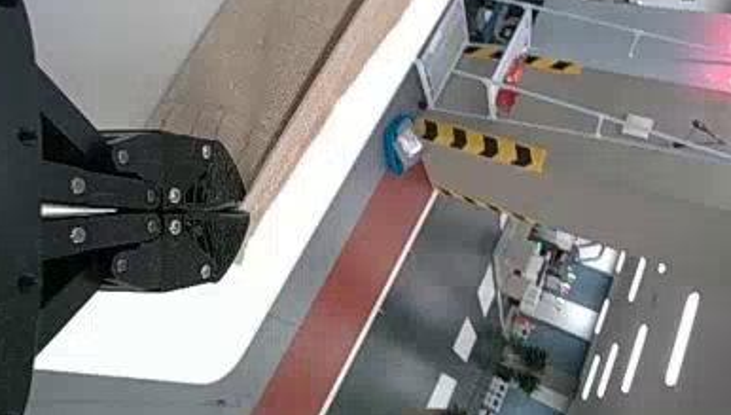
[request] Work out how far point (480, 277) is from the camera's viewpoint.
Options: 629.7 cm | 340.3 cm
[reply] 629.7 cm
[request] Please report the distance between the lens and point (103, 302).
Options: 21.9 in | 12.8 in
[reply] 12.8 in
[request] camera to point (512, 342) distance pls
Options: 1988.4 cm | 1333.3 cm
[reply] 1333.3 cm
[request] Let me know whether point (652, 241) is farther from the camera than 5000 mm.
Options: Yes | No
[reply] No
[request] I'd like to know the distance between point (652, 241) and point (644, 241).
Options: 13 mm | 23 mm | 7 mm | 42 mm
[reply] 42 mm
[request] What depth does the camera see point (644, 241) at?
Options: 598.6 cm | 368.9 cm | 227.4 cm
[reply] 227.4 cm
